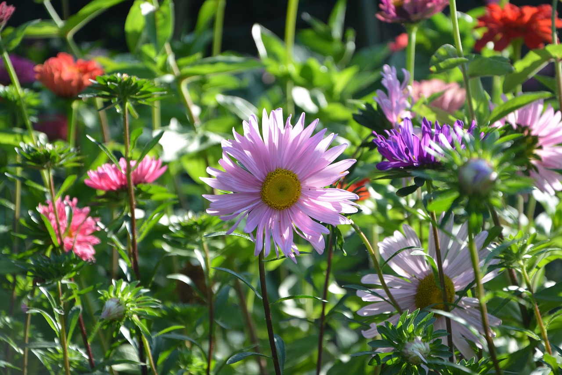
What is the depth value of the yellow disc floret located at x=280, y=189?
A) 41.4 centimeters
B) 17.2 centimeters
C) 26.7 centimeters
A

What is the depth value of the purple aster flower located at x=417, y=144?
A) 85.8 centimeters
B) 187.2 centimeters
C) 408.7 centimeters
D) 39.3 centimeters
D

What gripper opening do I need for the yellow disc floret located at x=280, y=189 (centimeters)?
2.1 centimeters

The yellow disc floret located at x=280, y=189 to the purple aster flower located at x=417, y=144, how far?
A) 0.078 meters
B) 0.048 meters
A

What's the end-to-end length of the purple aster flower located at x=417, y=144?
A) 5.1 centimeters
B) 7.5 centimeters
A

